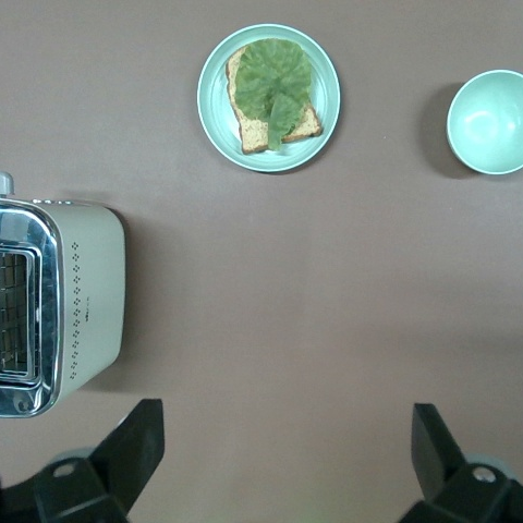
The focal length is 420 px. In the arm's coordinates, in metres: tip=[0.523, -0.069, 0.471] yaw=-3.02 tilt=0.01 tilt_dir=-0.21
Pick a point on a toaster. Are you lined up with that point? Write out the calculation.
Toaster: pixel (44, 260)
Spot straight below the gripper: (312, 280)
Gap right in the image ≈ -0.289 m
Gap up in the image ≈ 0.049 m
Image right, in the arm's axes = (cos(yaw), sin(yaw)) = (cos(-3.02), sin(-3.02)) = (-0.993, -0.121)
Image up, in the arm's axes = (-sin(yaw), cos(yaw)) = (0.121, -0.993)
Move = gap right · image right + gap up · image up = -0.289 · (-0.993, -0.121) + 0.049 · (0.121, -0.993) = (0.293, -0.014) m
New position = tip + move = (0.523, -0.069) + (0.293, -0.014) = (0.816, -0.083) m
Distance to move = √(0.293² + (-0.014)²) = 0.293 m
Lined up (within 0.02 m)? 0.293 ≥ 0.02, so no
